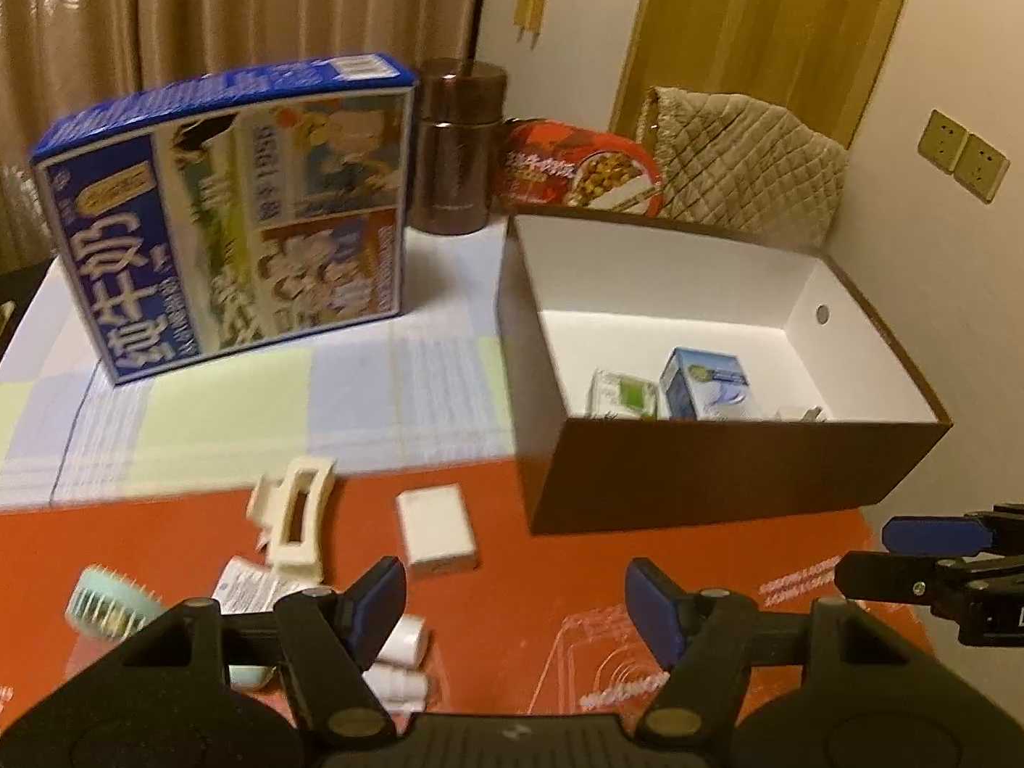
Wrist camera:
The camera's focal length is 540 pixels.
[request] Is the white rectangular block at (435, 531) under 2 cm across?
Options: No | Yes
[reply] No
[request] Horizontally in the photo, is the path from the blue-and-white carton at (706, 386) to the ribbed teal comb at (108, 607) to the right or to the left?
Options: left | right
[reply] left
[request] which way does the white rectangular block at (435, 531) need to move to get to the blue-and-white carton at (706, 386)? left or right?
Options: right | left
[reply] right
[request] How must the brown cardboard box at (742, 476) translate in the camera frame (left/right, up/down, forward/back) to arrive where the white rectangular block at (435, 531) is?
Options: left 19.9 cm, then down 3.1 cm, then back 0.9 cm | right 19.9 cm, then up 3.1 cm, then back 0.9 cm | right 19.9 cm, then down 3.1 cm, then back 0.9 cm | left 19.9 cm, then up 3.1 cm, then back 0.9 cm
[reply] left 19.9 cm, then down 3.1 cm, then back 0.9 cm
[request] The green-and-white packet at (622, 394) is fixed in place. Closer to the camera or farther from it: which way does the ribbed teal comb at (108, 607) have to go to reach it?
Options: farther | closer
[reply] farther
